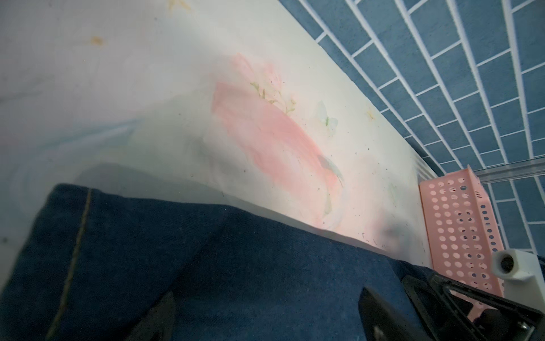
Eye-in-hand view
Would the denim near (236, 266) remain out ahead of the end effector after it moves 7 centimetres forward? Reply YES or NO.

NO

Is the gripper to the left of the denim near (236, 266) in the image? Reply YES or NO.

NO

